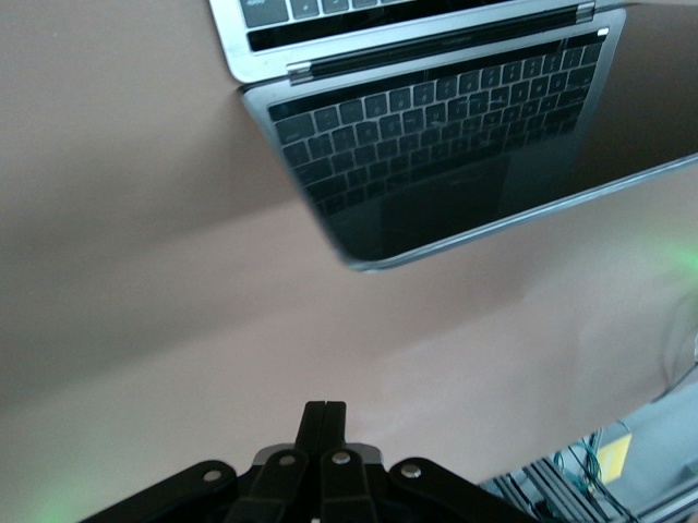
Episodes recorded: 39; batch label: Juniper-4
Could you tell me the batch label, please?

Juniper-4

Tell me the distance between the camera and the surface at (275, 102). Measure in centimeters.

Close to 25.4 cm.

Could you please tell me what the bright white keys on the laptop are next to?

The laptop's keys are actually dark, not white, and they are set in a silver body.

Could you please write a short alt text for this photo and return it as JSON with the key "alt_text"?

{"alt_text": "An open laptop on a plain pale surface, with a black gripper at the bottom edge and cables in the lower right corner."}

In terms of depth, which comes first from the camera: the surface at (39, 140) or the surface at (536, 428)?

The surface at (39, 140), it seems.

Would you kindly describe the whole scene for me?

An open laptop with a glossy dark screen rests on a plain, pale pinkish-beige surface, and its keyboard is reflected in the screen. A black gripper reaches in from the bottom edge. In the lower right corner, beyond the surface, there are some cables, metal bars and a small yellow item.

